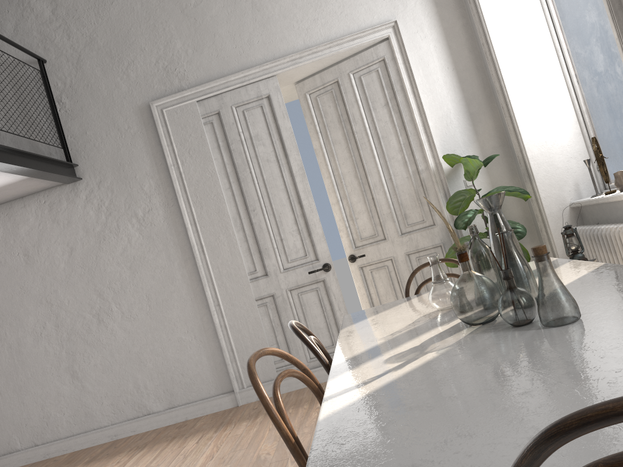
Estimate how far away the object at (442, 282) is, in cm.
216.5
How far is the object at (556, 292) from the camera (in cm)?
144.2
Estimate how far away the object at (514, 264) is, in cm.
176.8
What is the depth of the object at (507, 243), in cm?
197.7
